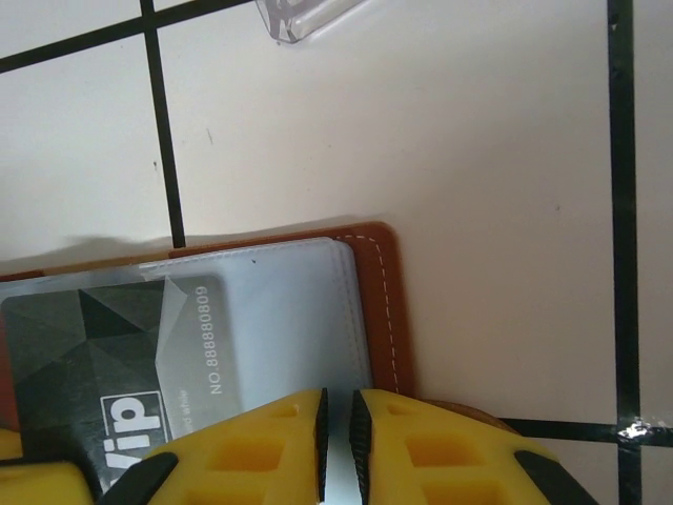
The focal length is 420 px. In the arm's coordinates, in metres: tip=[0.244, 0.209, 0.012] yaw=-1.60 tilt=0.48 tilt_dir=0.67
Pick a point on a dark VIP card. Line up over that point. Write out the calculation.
Dark VIP card: at (122, 368)
Where the gripper would land: (348, 405)
Offset right in the picture ≈ -0.057 m
Offset up in the picture ≈ 0.006 m
Picture right, in the arm's axes = (cos(yaw), sin(yaw)) = (cos(-1.60), sin(-1.60)) = (-0.029, -1.000)
Picture up, in the arm's axes = (-sin(yaw), cos(yaw)) = (1.000, -0.029)
Move = offset right × picture right + offset up × picture up = -0.057 × (-0.029, -1.000) + 0.006 × (1.000, -0.029) = (0.008, 0.057) m
Target = tip + move = (0.244, 0.209) + (0.008, 0.057) = (0.252, 0.266) m
Distance to move = √(0.008² + 0.057²) = 0.058 m
Lined up already (within 0.02 m)? 0.058 ≥ 0.02, so no
